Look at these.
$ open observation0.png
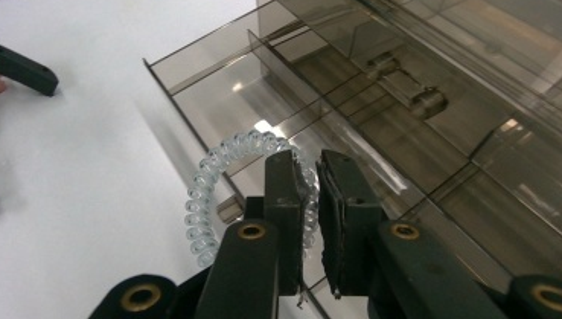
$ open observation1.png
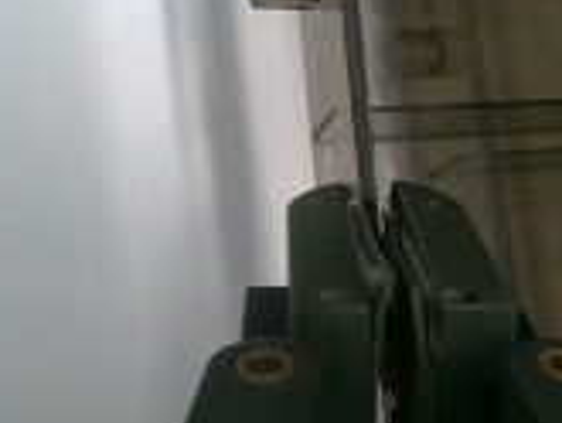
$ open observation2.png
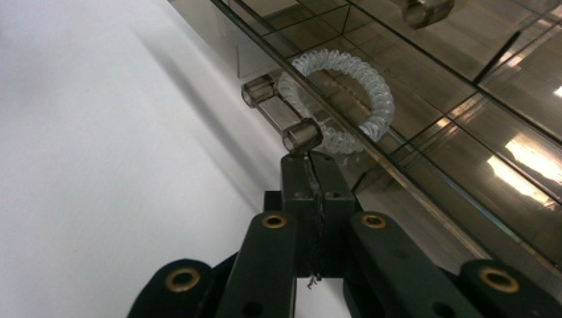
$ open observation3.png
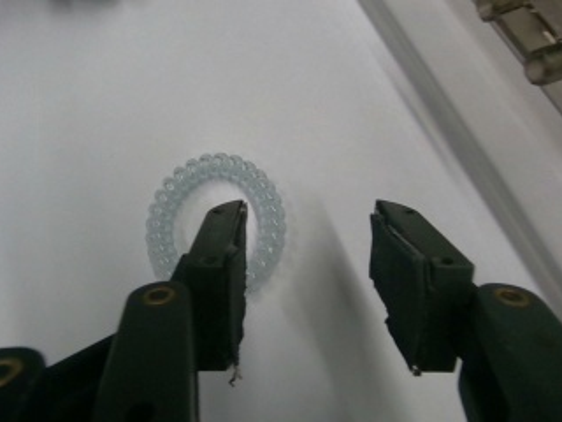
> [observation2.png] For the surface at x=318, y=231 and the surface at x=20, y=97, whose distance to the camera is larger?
The farther one is the surface at x=20, y=97.
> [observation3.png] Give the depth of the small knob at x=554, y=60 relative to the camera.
Around 10.1 centimetres.
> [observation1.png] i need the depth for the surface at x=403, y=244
Around 9.2 centimetres.
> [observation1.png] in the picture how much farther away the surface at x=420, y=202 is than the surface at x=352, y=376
Approximately 2.2 centimetres.
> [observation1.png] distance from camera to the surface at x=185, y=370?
It's 15.5 centimetres away.
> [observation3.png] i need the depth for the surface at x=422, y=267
The camera is 7.3 centimetres from the surface at x=422, y=267.
